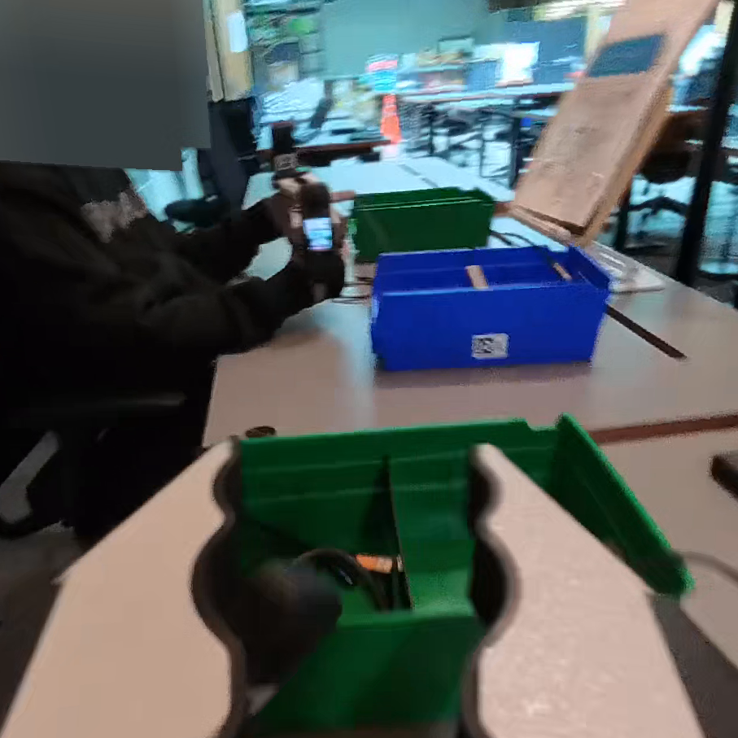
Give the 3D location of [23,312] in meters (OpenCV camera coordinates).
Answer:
(-0.463, -0.065, 0.901)

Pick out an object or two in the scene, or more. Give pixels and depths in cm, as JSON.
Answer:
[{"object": "blue bin", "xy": [490, 313], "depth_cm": 82.6}, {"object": "green bin", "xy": [372, 660], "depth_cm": 32.8}, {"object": "seated person", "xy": [101, 297], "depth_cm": 92.0}]

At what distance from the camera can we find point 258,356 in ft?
3.12

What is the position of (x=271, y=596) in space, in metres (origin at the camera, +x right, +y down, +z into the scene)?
(-0.036, 0.083, 0.225)

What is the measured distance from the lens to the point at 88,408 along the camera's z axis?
0.89 meters

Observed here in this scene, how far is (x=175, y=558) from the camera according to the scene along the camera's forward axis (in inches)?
3.65

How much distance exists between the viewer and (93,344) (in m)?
0.91

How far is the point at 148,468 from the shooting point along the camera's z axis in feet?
3.24

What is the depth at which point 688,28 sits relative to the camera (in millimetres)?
1010

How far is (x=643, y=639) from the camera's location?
0.08 metres

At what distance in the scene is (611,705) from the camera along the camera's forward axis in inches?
2.70
